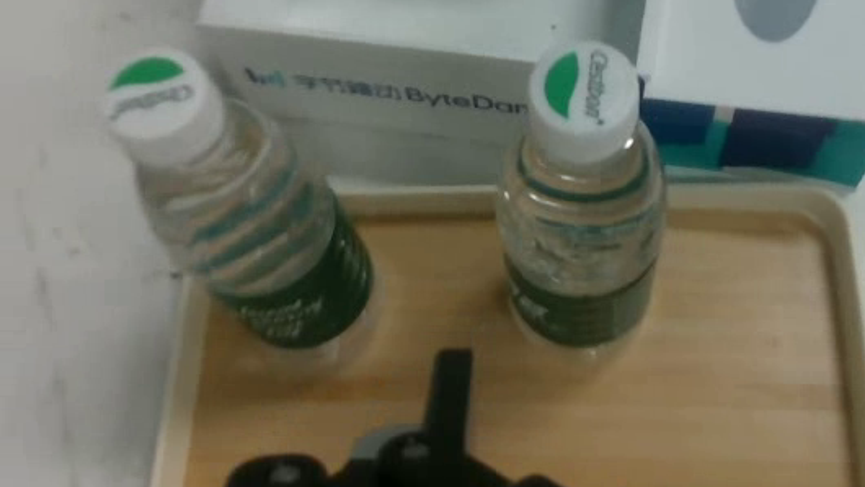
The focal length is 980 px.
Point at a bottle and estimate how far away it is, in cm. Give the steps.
Position in the image: (581, 196)
Endpoints: (501, 181), (664, 215)
Size in pixels = √((664 − 501)² + (215 − 181)²) = 167 px
Real size ≈ 5.6 cm
Distance from the camera = focal length × real size ÷ size in pixels = 980 × 5.6 ÷ 167 = 32.9 cm
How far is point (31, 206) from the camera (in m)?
0.487
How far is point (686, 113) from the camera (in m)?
0.418
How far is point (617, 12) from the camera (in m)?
0.507
